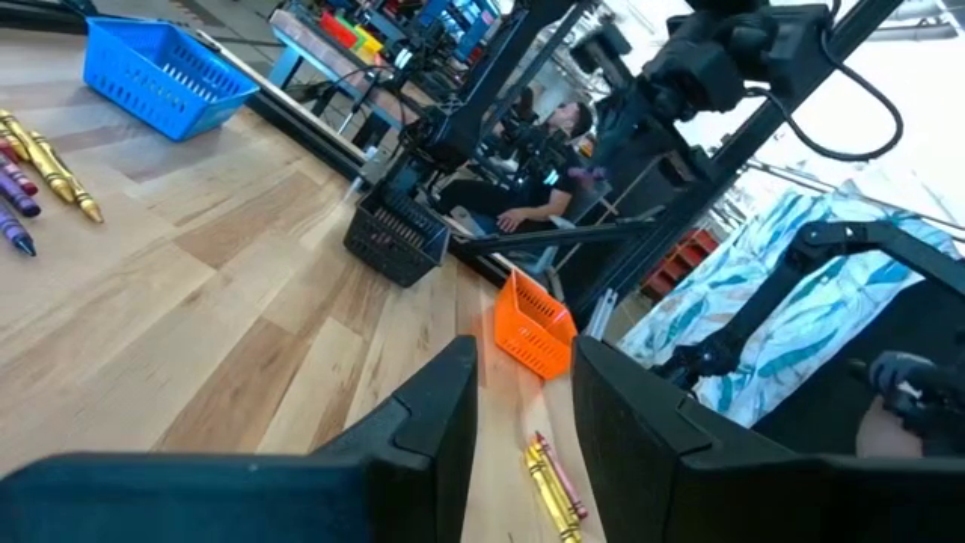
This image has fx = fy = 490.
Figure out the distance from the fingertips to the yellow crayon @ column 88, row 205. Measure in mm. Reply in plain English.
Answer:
Distance from the claw tips to the yellow crayon @ column 88, row 205 is estimated at 357 millimetres.
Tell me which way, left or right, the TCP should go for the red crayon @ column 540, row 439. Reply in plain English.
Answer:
Relative to my fingers, the red crayon @ column 540, row 439 is on my right.
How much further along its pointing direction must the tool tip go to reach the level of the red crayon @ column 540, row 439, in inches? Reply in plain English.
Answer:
Moving straight along its axis, the tool tip reaches the level of the red crayon @ column 540, row 439 after 12.0 inches.
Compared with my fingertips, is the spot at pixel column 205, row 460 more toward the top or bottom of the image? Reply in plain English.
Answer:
The spot at pixel column 205, row 460 is nearer the bottom of the image than the fingertips.
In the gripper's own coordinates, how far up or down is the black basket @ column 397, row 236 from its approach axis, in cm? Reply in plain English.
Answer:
The gripper's vertical error to the black basket @ column 397, row 236, expressed in its own frame, is 8.4 centimetres down.
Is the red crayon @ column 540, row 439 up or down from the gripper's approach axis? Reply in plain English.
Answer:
In the gripper's frame, the vertical direction toward the red crayon @ column 540, row 439 is down.
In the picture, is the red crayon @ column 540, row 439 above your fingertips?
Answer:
No.
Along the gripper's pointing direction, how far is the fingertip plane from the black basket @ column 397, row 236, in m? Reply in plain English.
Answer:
For the fingertips to be even with the black basket @ column 397, row 236, the arm must advance 0.412 metres.
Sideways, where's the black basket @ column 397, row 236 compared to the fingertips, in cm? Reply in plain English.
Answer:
Relative to the jaws, the side-to-side position of the black basket @ column 397, row 236 is 10.8 centimetres to the left.
